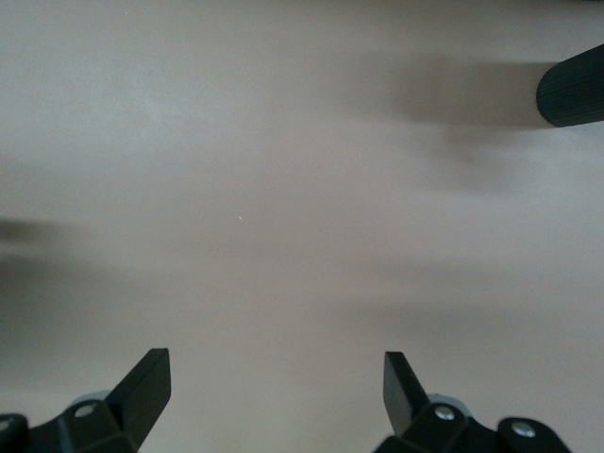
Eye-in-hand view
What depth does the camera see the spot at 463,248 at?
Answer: 57.5 cm.
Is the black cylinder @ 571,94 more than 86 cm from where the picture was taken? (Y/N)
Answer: N.
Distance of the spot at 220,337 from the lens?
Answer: 59.4 cm.
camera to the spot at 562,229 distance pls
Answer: 57.3 cm.
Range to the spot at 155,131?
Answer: 53.9 cm.
